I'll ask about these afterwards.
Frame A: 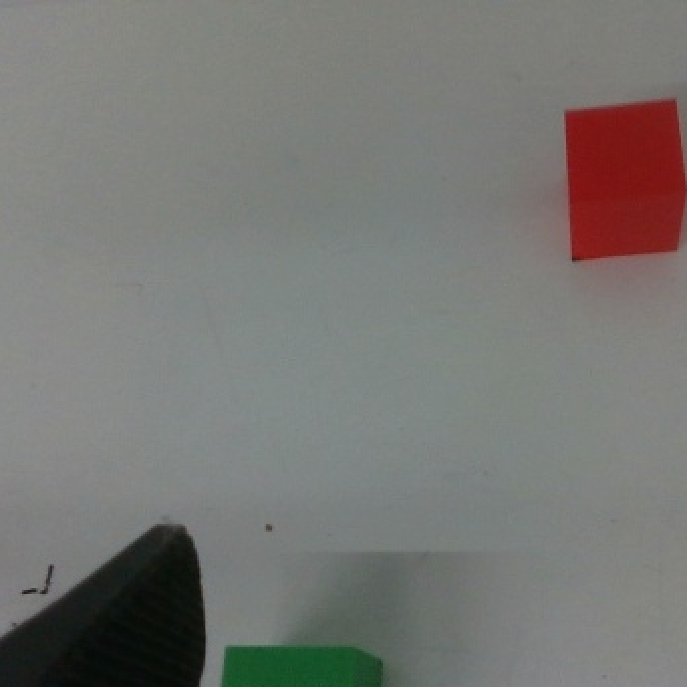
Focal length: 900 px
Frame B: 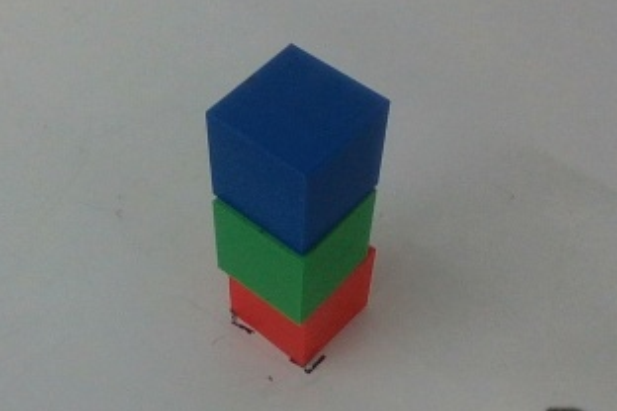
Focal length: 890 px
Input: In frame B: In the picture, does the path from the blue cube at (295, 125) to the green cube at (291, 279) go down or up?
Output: down
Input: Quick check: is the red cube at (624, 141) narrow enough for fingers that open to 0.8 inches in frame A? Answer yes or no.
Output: no
